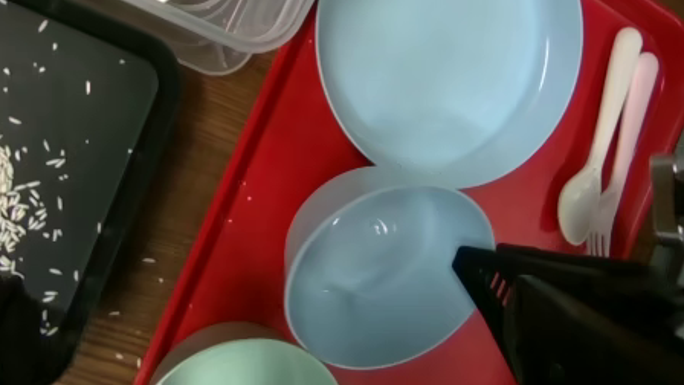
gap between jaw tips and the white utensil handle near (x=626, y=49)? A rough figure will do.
The Euclidean distance from the gripper fingertips to the white utensil handle near (x=626, y=49) is 367 mm.
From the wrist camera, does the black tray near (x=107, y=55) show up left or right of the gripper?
The black tray is positioned to the gripper's left.
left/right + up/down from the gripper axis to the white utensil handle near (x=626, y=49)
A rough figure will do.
The alignment correction needed for the white utensil handle near (x=626, y=49) in gripper coordinates is 251 mm right and 32 mm down.
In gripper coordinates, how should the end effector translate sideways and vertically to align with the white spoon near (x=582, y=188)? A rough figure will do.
The alignment correction needed for the white spoon near (x=582, y=188) in the end effector's frame is 218 mm right and 119 mm down.
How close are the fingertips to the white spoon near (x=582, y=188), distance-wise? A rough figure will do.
Straight-line range from the fingertips to the white spoon near (x=582, y=188): 331 mm.
